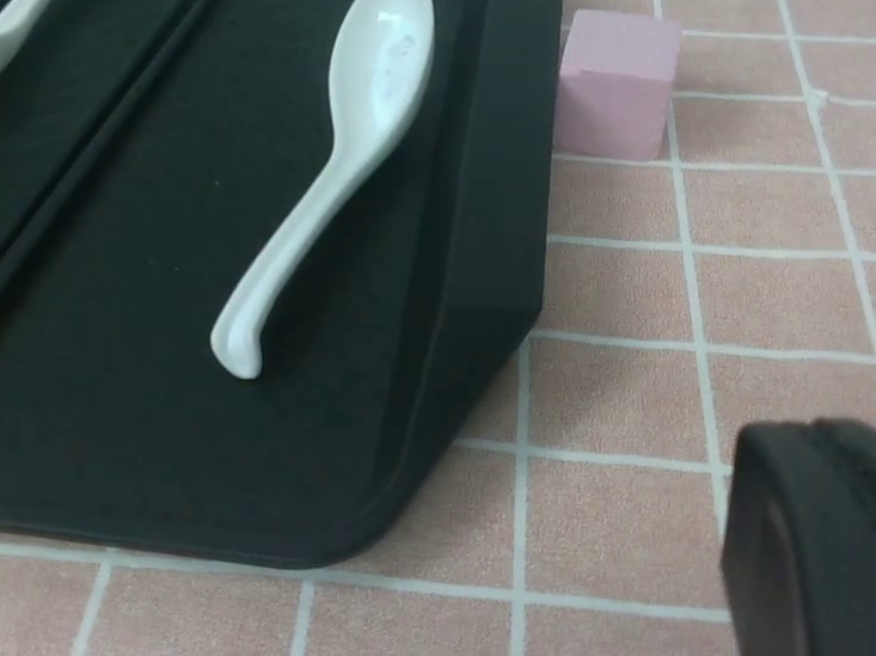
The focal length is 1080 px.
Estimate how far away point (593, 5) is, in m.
0.450
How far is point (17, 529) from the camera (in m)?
0.266
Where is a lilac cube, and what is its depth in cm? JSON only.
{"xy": [618, 84], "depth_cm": 36.0}
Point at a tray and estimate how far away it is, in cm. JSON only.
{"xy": [126, 394], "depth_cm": 30.3}
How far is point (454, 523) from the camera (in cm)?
27.3
